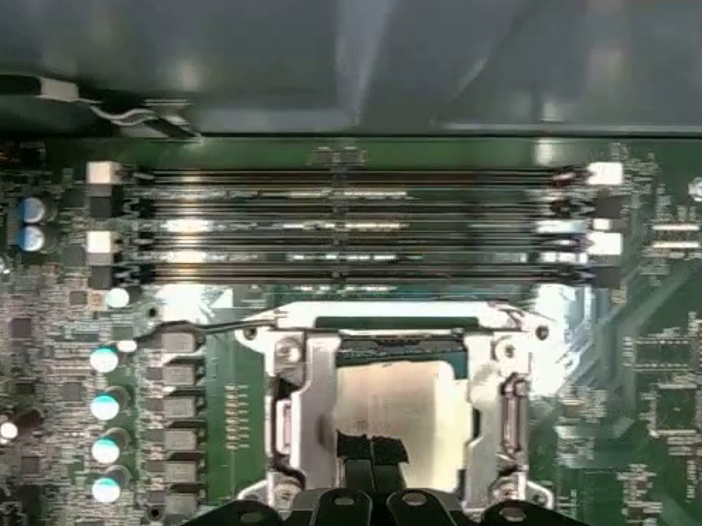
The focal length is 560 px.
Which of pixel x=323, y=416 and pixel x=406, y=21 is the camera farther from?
Pixel x=323, y=416
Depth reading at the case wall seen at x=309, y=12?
3.7 in
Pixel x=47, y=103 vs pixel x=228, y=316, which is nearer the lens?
Pixel x=47, y=103
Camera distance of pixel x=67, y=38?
4.2 in
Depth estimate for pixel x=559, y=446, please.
7.5 in
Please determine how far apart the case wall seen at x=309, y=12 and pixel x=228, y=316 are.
4.5 in
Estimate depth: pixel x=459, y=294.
7.2 in
